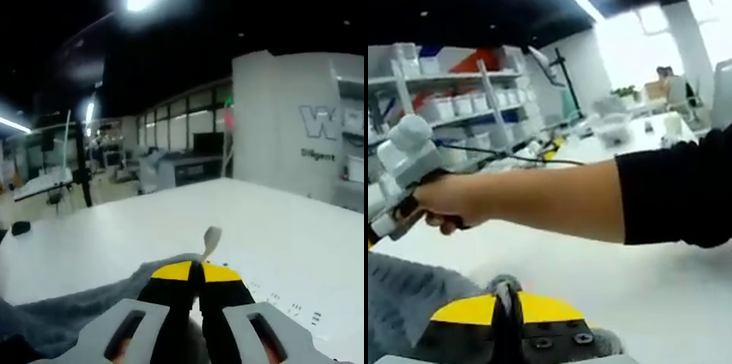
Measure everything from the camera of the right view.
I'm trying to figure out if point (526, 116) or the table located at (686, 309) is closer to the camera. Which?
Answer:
The table located at (686, 309)
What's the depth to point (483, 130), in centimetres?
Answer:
Roughly 415.9 centimetres
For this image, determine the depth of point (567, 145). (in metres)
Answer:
Roughly 1.524 metres
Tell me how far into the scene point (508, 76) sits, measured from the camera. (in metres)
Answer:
Roughly 4.327 metres
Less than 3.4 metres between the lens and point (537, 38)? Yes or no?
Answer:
No
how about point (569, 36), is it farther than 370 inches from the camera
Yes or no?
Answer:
No
